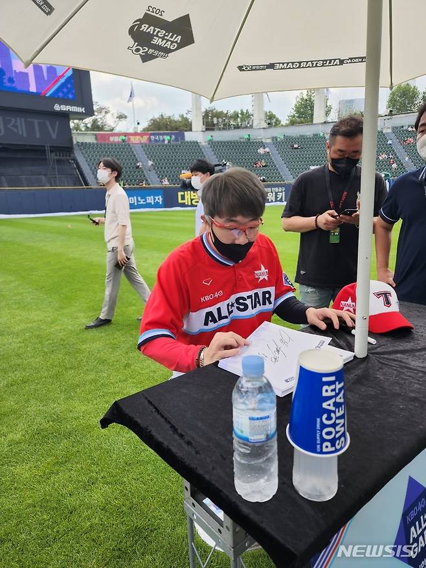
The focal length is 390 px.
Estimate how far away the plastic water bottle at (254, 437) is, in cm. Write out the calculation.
Opposite edges: (253, 354), (256, 502)
Real size ~ 35.6 cm
Size in pixels = sqrt((256 - 253)**2 + (502 - 354)**2) = 148 px
Depth = focal length * real size / size in pixels = 390 * 35.6 / 148 = 93.8 cm
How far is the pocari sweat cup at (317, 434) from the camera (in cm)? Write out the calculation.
Opposite edges: (310, 349), (323, 502)
Real size ~ 34.0 cm
Size in pixels = sqrt((323 - 310)**2 + (502 - 349)**2) = 154 px
Depth = focal length * real size / size in pixels = 390 * 34.0 / 154 = 86.1 cm
